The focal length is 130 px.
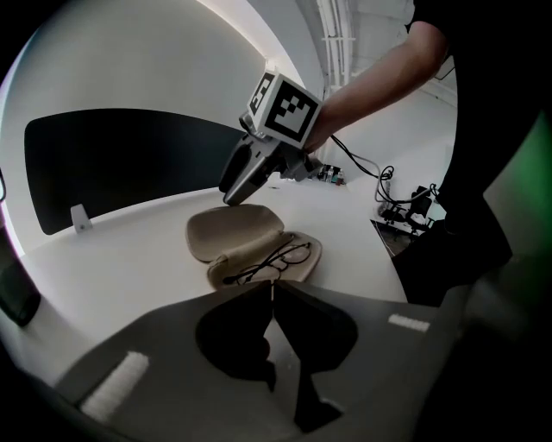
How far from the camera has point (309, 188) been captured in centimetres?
81.8

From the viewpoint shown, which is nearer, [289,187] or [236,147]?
[236,147]

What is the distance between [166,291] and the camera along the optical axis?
106mm

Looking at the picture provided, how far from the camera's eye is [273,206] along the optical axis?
1.350 feet

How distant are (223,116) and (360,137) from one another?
2.306 meters

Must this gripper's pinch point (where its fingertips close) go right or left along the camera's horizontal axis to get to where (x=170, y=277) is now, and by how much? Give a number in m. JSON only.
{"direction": "left", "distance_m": 0.133}

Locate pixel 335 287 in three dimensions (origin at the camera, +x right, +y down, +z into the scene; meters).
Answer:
(0.082, 0.092, 0.153)

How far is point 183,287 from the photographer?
118mm

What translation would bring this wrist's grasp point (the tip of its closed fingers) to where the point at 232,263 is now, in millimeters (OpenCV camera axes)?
(-59, 1, 40)

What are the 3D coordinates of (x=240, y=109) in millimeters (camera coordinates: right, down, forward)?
(-204, -667, 629)

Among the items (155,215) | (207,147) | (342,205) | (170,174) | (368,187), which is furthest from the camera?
(368,187)

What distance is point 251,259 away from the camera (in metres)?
0.170

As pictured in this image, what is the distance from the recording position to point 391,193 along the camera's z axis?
202.2 cm

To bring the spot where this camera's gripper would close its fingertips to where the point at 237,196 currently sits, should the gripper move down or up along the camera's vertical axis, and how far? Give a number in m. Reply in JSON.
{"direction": "up", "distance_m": 0.088}

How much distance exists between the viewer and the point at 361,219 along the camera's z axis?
0.419m

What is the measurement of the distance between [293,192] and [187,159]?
0.485 meters

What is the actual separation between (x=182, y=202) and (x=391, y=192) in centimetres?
311.7

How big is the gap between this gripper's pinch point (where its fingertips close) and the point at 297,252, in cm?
9.2

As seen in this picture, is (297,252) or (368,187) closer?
(297,252)

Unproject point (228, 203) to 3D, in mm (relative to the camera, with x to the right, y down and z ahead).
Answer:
(-70, -25, 193)

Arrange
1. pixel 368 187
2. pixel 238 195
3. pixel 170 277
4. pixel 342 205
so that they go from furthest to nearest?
pixel 368 187 > pixel 342 205 > pixel 238 195 > pixel 170 277

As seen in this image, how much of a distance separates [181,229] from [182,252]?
7.6 cm

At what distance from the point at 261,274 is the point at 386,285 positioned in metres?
0.201

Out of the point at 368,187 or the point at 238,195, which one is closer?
the point at 238,195

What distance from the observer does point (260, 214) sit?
21.9cm

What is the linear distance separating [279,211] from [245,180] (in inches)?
8.76

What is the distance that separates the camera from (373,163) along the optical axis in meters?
1.840
